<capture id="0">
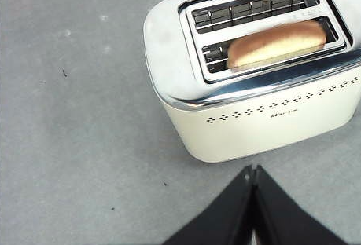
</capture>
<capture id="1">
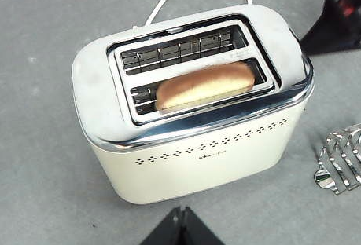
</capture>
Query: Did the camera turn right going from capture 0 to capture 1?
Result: Yes.
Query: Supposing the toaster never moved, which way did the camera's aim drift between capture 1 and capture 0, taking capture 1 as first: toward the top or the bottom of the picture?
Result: The bottom.
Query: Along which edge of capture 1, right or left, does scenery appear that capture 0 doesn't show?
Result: Right.
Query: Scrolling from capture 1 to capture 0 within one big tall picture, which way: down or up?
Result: Down.
